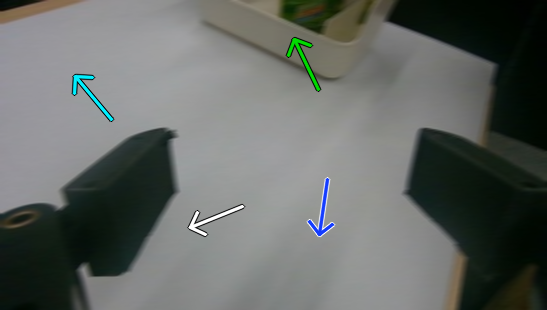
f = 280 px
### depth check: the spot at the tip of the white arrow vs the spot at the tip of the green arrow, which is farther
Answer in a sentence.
The farther one is the spot at the tip of the green arrow.

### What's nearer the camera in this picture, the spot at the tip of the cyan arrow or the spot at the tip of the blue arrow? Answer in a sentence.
It looks like the spot at the tip of the blue arrow is nearer.

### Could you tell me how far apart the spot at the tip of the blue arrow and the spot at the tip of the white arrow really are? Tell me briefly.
About 9.0 cm.

